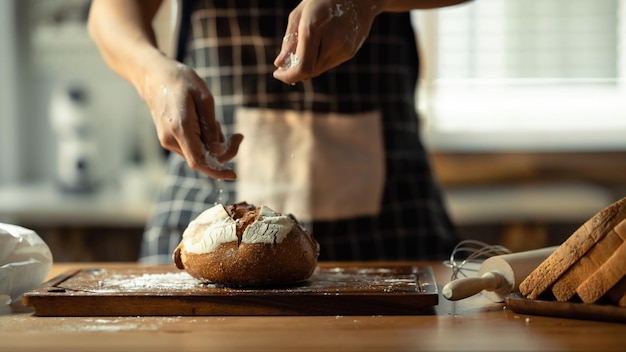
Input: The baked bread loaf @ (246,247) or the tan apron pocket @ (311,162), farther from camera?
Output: The tan apron pocket
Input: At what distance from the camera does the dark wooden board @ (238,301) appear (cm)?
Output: 146.8 cm
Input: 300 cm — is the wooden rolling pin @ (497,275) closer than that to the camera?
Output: Yep
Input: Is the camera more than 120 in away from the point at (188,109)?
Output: Nope
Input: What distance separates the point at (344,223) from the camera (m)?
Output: 2.046 m
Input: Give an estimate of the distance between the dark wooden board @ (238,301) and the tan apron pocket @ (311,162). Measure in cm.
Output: 57.9 cm
